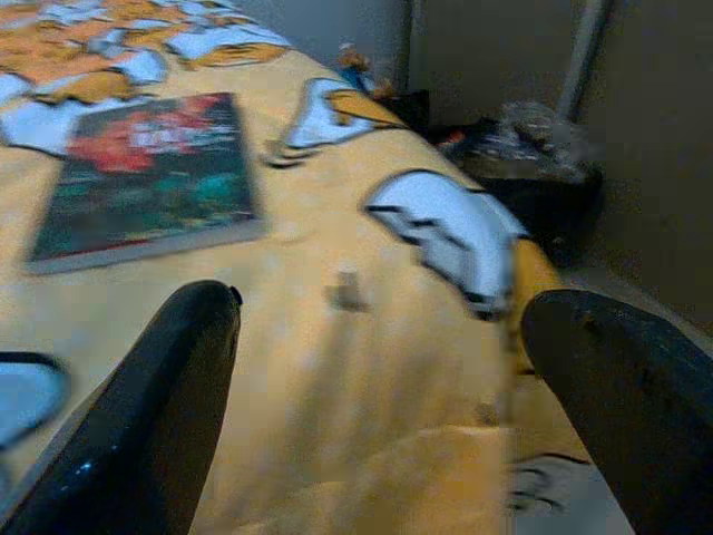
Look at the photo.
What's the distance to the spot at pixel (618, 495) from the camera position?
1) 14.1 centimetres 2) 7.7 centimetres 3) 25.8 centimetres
2

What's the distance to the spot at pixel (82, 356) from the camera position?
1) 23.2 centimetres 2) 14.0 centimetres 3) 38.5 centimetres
1

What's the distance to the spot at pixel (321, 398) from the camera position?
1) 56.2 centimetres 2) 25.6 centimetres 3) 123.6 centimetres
2

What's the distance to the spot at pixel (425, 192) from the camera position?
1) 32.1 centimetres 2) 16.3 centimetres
1

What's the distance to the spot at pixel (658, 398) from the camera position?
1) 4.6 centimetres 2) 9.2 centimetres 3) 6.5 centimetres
3

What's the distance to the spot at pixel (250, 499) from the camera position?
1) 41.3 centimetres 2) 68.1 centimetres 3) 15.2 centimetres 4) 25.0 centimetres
4

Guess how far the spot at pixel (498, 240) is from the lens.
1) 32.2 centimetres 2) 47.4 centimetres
1

